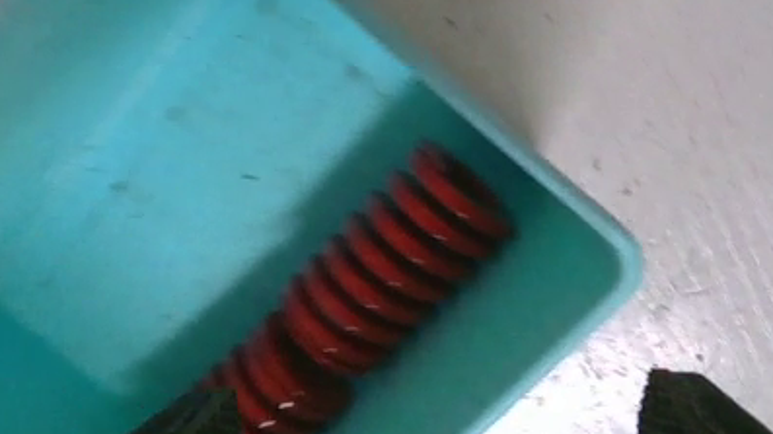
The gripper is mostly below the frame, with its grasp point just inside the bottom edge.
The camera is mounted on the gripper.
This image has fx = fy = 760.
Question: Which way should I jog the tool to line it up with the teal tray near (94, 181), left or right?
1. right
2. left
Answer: 2

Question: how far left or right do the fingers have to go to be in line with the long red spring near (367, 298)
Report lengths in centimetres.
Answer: left: 1.4 cm

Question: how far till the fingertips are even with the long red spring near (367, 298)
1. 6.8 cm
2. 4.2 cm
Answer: 1

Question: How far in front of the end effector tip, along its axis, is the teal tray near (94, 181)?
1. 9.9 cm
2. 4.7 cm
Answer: 1

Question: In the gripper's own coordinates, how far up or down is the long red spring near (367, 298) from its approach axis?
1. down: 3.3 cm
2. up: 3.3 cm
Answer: 1

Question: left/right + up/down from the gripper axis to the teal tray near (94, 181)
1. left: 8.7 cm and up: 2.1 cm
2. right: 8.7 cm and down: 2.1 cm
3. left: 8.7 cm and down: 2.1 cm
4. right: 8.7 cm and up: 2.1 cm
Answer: 3

